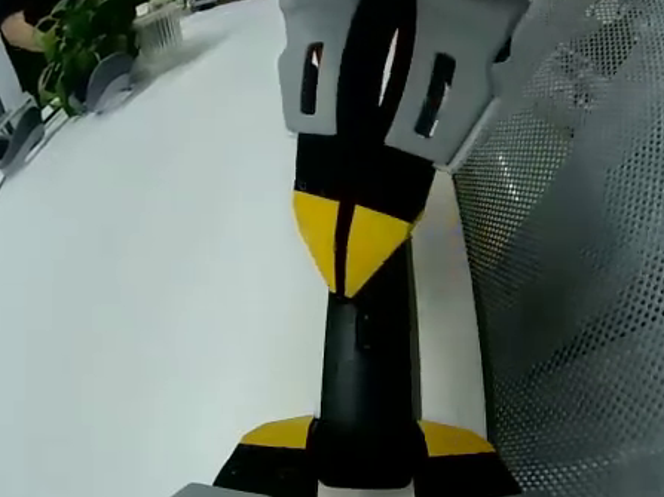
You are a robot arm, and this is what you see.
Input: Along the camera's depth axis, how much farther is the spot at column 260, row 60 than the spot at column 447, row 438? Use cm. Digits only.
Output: 30.7
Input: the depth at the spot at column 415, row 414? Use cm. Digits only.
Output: 11.1
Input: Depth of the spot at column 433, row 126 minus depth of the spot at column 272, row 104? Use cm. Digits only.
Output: -20.1
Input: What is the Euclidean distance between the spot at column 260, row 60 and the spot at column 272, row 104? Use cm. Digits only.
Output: 16.8
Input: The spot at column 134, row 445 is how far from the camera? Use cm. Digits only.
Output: 11.3
